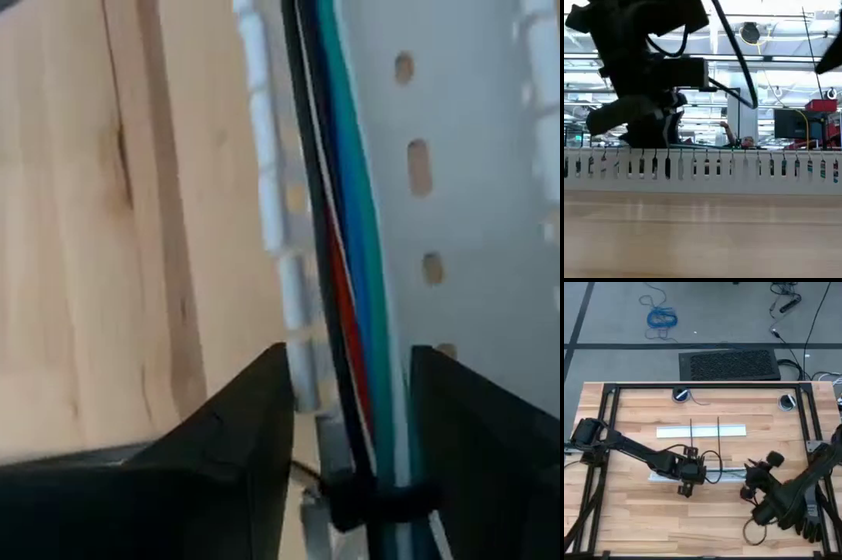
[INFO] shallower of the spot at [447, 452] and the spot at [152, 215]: The spot at [447, 452].
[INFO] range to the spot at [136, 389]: 6.1in.
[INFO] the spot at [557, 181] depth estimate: 4.3in.
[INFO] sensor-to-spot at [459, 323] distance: 4.6in.
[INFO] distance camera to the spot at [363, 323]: 4.3in.
